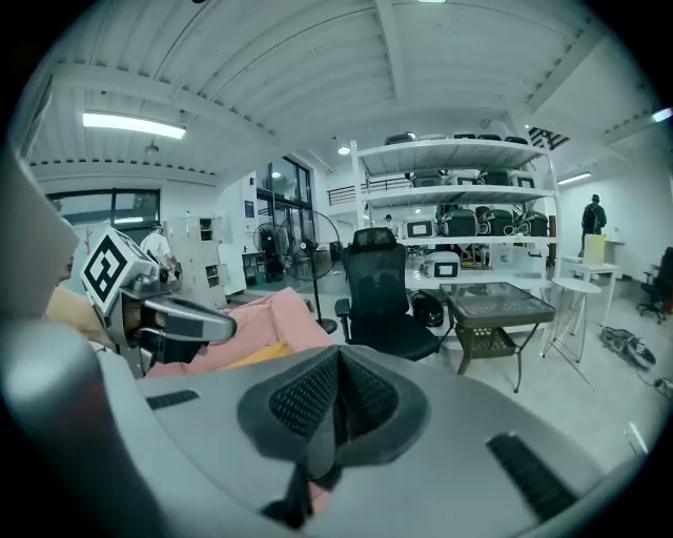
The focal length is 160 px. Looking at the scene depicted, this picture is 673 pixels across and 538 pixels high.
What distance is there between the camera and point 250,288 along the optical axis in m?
3.326

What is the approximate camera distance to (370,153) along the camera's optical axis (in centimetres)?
125.7

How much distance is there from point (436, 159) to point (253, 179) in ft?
15.123

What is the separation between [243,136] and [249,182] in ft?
7.288

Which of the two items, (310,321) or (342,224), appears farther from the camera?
(342,224)

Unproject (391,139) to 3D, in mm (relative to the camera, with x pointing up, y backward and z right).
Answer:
(1307, -1307, 528)

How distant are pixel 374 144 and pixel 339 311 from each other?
6.392 meters

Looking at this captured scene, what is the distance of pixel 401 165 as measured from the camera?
1.508m

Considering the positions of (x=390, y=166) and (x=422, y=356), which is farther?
(x=390, y=166)

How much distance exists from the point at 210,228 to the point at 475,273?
4.284 m

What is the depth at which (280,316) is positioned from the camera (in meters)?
0.599

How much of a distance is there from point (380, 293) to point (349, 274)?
0.282 m

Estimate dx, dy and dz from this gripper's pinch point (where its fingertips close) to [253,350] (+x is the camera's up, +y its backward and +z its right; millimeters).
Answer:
(-251, -398, -308)

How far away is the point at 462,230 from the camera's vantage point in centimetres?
119.9

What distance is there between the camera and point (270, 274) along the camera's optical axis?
13.774 ft

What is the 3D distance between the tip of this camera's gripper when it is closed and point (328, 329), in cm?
194.4

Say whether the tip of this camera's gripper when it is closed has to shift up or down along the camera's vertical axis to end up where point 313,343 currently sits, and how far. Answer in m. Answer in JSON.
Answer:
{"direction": "down", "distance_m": 0.225}

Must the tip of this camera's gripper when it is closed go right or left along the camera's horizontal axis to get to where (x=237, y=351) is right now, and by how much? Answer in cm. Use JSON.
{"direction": "left", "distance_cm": 35.4}

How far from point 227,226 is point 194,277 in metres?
1.570

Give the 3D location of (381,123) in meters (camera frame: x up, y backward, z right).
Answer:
(1.985, -1.694, 0.570)

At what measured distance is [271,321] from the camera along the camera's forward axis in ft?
1.985

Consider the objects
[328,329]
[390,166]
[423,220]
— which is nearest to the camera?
[423,220]

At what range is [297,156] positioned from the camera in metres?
5.407

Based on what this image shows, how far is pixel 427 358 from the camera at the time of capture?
1.220 meters

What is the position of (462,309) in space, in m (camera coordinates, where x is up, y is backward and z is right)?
(-0.230, -0.737, 0.677)

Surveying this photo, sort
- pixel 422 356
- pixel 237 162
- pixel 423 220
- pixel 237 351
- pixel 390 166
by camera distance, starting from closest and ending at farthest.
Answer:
1. pixel 237 351
2. pixel 422 356
3. pixel 423 220
4. pixel 390 166
5. pixel 237 162

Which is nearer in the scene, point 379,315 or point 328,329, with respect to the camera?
point 379,315
